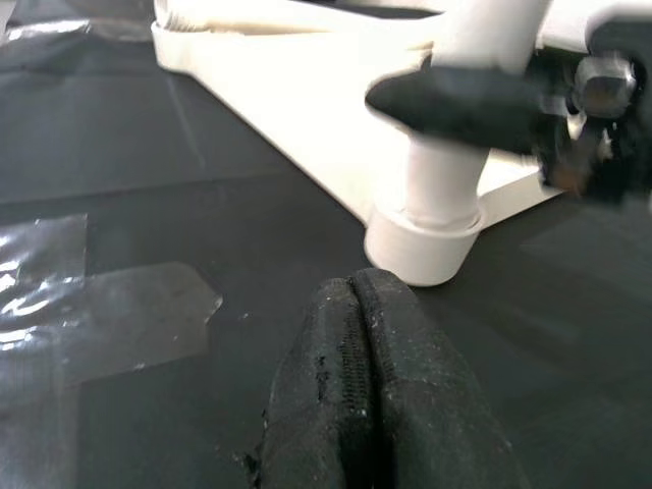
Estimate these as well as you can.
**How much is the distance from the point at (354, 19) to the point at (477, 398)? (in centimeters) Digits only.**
49.8

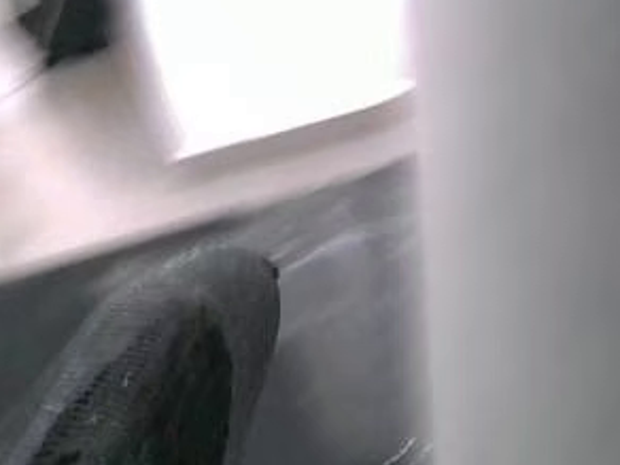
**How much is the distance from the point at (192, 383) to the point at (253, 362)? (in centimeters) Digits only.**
0.8

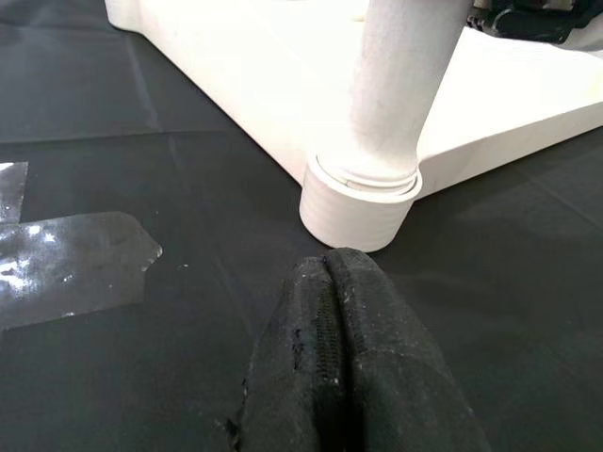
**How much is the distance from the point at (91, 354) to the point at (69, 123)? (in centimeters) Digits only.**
16.1

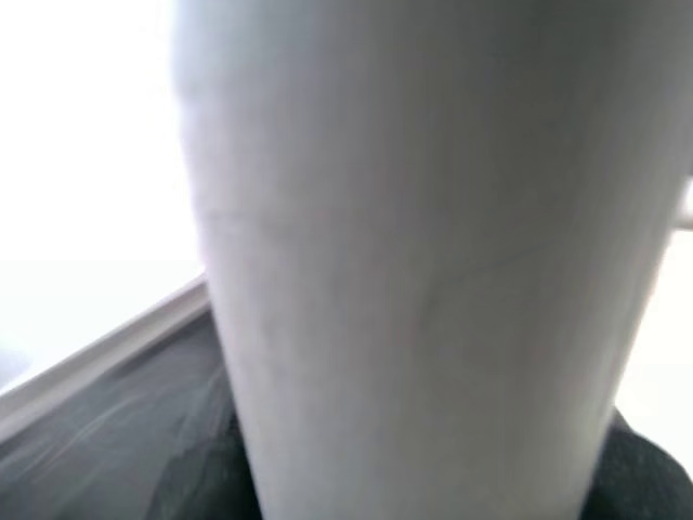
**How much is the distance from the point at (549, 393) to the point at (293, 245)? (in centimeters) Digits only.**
4.0

